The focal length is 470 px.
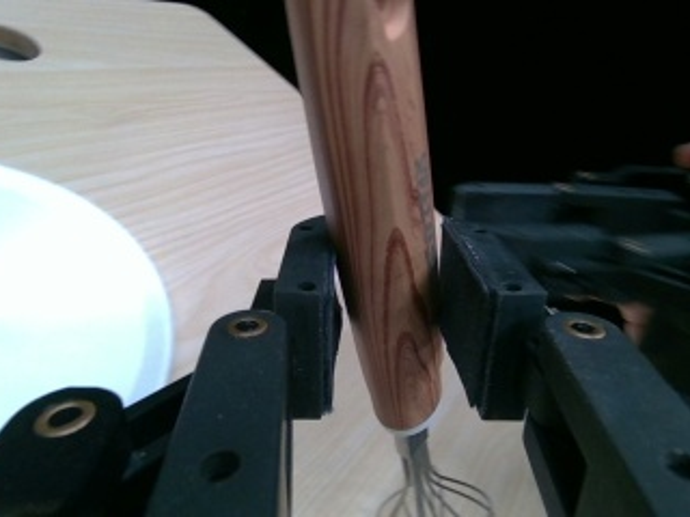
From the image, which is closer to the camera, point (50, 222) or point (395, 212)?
point (395, 212)

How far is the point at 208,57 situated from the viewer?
47.9 centimetres

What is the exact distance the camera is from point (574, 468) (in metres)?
0.06

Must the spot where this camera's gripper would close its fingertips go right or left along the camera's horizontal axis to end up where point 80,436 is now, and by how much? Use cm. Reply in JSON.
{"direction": "left", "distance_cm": 4.4}

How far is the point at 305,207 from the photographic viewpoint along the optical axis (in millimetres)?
378

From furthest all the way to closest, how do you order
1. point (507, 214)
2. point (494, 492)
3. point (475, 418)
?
point (475, 418) → point (494, 492) → point (507, 214)

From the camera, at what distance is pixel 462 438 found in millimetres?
288

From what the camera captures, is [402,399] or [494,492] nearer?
[402,399]

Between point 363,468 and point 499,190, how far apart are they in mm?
161

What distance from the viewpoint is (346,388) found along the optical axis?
27.4 centimetres

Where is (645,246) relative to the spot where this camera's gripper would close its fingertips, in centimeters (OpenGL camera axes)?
(7.8, 0.6, -2.8)

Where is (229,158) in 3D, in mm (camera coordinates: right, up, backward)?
(-92, 80, -377)

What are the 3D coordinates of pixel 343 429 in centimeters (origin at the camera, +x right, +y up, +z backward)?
(0.0, -9.4, -25.5)

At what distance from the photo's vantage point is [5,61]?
337 mm

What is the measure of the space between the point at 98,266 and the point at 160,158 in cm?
12.3

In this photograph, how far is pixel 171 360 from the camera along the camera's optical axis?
22.6cm

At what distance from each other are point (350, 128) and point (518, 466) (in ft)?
0.94

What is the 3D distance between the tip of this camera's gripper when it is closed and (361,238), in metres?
0.03

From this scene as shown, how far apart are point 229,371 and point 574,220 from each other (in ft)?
0.53

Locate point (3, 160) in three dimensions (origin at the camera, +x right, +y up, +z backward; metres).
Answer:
(-0.199, 0.057, -0.277)

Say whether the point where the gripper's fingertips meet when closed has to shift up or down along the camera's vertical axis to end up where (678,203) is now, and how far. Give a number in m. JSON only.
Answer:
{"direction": "up", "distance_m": 0.023}

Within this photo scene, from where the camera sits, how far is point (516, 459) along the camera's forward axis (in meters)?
0.29

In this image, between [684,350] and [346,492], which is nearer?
[684,350]

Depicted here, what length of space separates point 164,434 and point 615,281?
12.6 cm

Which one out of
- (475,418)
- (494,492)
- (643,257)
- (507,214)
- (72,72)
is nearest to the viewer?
(643,257)

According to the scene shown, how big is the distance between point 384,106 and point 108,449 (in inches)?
2.41

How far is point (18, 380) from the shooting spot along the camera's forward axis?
0.19 metres
